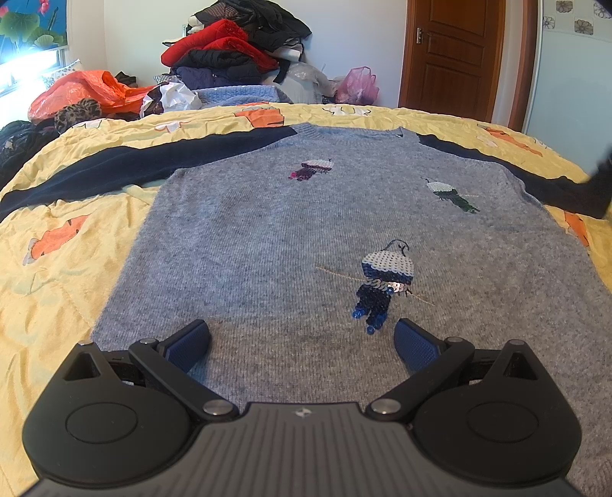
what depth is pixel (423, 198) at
Its depth is about 0.25 metres.

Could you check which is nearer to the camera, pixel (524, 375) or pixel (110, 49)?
Pixel (524, 375), I think.

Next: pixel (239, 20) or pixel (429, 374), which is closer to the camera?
Should be pixel (429, 374).

